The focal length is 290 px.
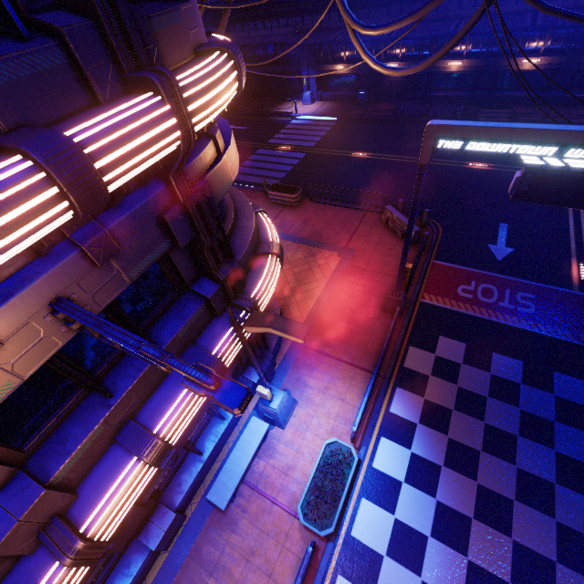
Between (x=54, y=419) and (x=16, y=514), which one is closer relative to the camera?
(x=16, y=514)

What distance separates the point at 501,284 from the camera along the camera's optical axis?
12.7 m

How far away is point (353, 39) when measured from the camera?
8.11m

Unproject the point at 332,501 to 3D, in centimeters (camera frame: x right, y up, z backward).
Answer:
(107, -552, -770)

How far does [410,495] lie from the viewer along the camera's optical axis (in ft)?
27.5

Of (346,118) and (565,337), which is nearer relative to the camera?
(565,337)

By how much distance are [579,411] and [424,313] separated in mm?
5441

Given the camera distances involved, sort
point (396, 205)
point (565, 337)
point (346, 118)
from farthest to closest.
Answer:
point (346, 118) > point (396, 205) > point (565, 337)

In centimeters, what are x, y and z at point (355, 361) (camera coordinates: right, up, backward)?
(240, -264, -1106)

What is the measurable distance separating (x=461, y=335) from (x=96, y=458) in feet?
39.1

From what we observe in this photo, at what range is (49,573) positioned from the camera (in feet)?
14.6

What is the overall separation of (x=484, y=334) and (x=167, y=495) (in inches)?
477

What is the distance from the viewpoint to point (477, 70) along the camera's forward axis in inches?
934

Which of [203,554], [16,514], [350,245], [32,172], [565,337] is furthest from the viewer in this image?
[350,245]

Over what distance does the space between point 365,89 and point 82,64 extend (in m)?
30.5

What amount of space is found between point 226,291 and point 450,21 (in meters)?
27.2

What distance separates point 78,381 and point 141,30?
557 centimetres

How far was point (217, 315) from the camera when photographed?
23.8 ft

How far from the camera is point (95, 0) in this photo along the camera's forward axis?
3.28m

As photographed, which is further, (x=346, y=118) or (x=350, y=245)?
(x=346, y=118)

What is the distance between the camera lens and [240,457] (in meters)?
8.77

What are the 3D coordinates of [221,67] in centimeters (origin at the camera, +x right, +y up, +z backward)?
(-115, 364, -474)

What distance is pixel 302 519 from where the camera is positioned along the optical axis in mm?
7527
